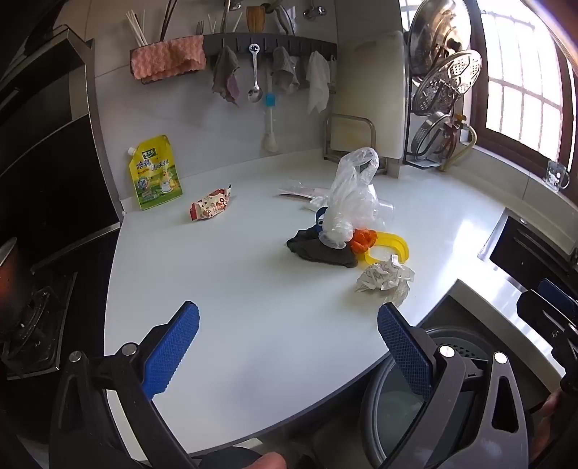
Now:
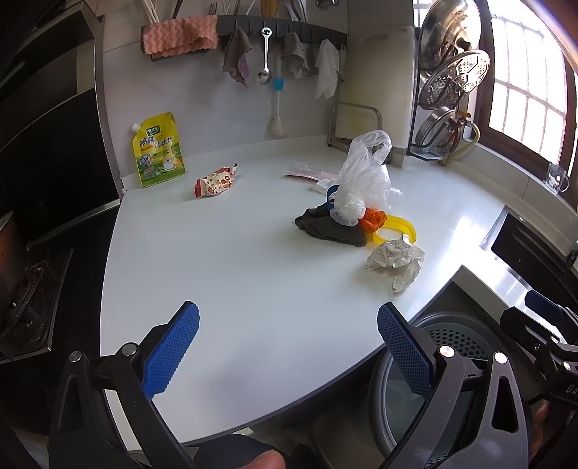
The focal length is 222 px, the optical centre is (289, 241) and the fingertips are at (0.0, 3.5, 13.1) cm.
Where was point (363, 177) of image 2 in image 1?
[350, 199]
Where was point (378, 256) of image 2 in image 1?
[367, 278]
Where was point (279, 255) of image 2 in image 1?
[273, 278]
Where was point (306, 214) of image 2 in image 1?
[298, 235]
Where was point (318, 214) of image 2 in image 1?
[309, 236]
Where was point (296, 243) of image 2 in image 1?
[289, 266]
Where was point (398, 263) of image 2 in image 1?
[386, 286]
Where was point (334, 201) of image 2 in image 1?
[322, 224]
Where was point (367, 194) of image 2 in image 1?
[355, 216]
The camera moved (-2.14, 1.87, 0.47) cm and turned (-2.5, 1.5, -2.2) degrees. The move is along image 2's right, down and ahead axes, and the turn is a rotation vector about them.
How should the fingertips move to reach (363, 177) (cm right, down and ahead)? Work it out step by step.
In image 1: (350, 199)
Lens distortion: too large to triangulate
Estimated depth ~ 25.0 cm
Right of the camera ~ 9.0 cm
Down from the camera ~ -7.8 cm
Offset = (right, down, depth) - fingertips = (9.0, -7.8, 25.0) - (0.0, 3.5, 13.1) = (9.0, -11.3, 11.9) cm
Between the fingers? no
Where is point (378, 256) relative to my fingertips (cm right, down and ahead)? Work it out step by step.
In image 1: (367, 278)
Lens distortion: too large to triangulate
Estimated depth ~ 24.6 cm
Right of the camera ~ 10.5 cm
Down from the camera ~ 1.8 cm
Offset = (right, down, depth) - fingertips = (10.5, 1.8, 24.6) - (0.0, 3.5, 13.1) = (10.5, -1.7, 11.5) cm
Between the fingers? no
